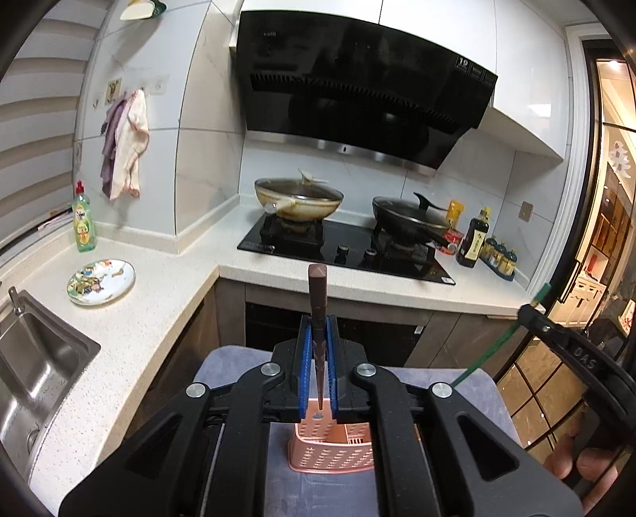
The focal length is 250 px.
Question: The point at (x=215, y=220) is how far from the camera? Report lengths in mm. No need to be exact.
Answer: About 870 mm

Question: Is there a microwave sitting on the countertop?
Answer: No, there isn't one.

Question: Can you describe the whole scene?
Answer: A kitchen with a pale curved countertop has two lidded pans on a black cooktop under a large black range hood, with bottles to the right and a metal sink, a plate and a green bottle to the left. In front, a pink perforated basket rests on a blue-grey surface between the arms of a black gripper. A hand is visible at the right edge, near a doorway with reflective gold-toned panels.

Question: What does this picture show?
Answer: It shows a home kitchen seen past black gripper arms, with a light countertop, a cooktop holding two lidded pans, and a sink on the left.

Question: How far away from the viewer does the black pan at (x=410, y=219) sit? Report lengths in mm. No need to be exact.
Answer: About 768 mm

